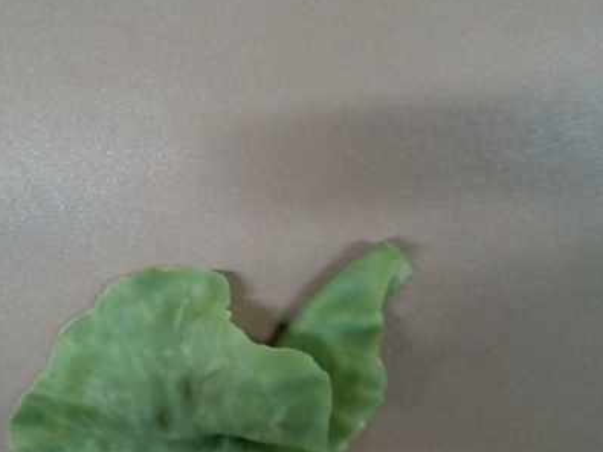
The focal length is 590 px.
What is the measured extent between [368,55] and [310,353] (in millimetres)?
94

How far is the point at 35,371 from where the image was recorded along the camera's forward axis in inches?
7.65

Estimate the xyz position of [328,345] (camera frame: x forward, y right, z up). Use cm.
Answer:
(18.3, 0.8, -3.8)

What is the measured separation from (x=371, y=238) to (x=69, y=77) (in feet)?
0.36

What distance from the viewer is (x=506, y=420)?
201 mm

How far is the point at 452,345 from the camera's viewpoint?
198 millimetres

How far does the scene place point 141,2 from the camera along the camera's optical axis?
18.4 cm

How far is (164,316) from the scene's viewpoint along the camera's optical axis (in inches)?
7.42

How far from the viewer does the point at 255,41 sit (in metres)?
0.19

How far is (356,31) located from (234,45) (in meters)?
0.04

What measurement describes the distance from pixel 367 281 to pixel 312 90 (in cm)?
6.2

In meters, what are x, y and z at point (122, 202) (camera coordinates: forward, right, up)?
(0.190, -0.058, 0.008)

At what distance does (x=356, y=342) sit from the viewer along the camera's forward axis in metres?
0.18

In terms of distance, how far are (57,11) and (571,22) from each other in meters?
0.16

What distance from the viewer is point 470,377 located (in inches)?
7.84

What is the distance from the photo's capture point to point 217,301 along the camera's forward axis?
0.19 m

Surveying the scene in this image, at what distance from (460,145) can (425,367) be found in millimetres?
73

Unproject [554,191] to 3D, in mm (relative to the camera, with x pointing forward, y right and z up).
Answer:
(194, 81, 11)
